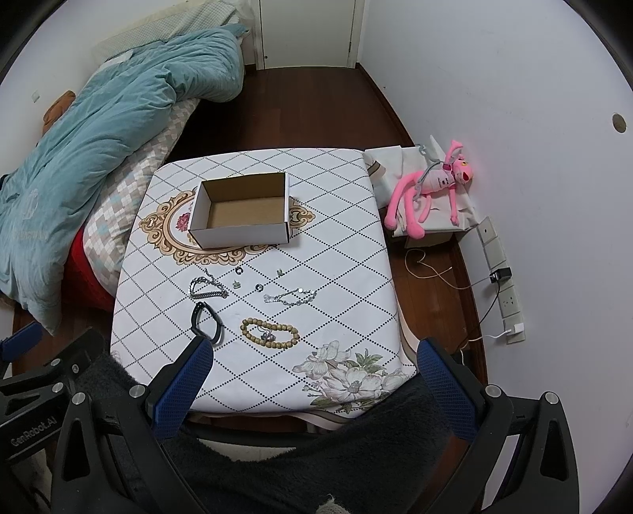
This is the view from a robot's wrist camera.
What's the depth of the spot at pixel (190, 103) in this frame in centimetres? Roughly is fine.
74
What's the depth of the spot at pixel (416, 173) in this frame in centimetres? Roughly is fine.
85
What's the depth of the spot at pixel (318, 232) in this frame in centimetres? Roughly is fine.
47
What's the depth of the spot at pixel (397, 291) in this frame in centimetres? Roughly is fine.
90
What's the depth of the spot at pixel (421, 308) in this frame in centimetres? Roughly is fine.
87
